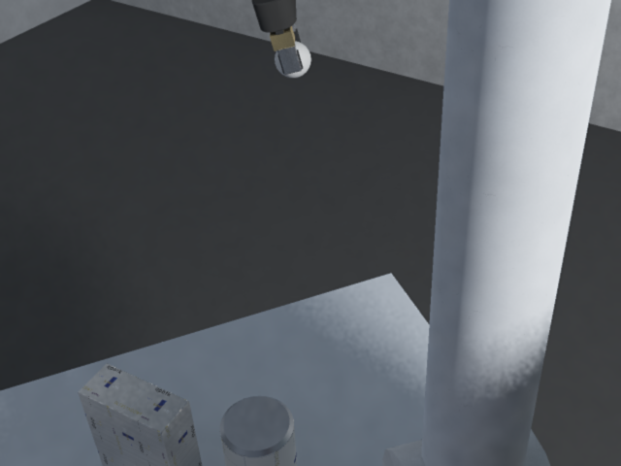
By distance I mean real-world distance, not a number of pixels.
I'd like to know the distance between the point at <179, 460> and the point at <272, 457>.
About 0.09 m, straight-line.
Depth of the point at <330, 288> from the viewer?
It's about 2.31 m away.
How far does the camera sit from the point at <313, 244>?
Roughly 2.47 m from the viewpoint.
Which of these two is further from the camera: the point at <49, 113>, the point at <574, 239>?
That would be the point at <49, 113>.
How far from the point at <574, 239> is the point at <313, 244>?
Around 0.83 m, point to point.
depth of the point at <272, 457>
I'd estimate 0.75 m.
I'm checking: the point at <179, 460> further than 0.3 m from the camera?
yes
